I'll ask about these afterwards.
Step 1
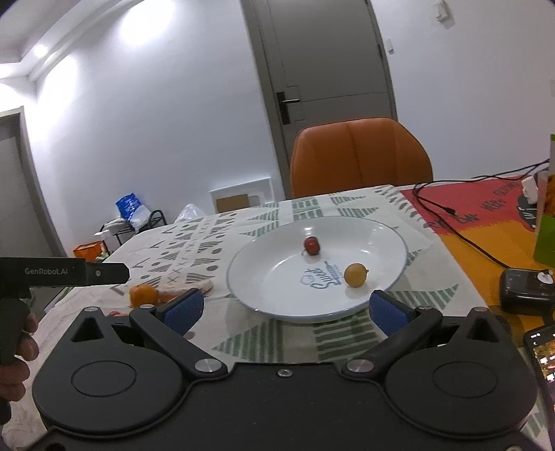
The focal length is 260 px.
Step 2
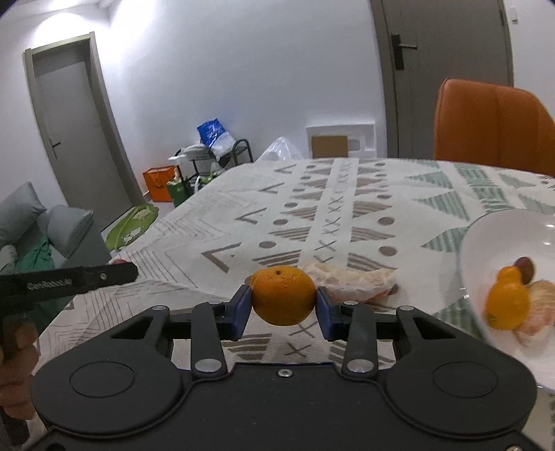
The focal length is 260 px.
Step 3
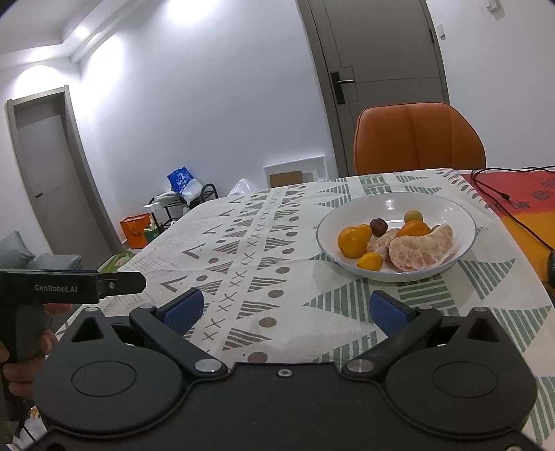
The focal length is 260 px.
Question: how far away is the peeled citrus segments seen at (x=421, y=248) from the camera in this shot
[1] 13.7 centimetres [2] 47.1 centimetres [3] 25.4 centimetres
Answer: 3

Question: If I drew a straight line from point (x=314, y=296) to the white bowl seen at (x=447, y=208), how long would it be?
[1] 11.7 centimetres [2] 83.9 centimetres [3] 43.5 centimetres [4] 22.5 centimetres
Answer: 4

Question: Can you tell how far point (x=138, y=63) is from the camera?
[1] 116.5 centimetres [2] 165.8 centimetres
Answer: 2

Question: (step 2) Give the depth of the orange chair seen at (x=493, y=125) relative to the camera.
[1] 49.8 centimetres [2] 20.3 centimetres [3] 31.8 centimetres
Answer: 1

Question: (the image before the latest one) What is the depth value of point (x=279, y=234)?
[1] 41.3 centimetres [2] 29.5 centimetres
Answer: 2

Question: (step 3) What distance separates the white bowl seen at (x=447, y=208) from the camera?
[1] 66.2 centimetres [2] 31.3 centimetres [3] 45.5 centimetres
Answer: 2

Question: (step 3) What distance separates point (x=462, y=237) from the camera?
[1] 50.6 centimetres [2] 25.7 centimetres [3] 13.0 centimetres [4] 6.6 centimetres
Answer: 2

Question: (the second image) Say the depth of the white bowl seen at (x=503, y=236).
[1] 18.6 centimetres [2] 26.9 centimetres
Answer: 1

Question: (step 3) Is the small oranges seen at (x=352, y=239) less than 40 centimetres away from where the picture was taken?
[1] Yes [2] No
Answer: 1

